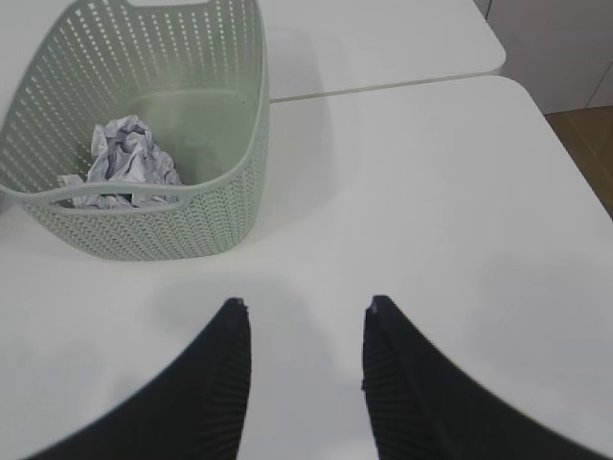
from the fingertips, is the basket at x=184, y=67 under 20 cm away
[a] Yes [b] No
[b] No
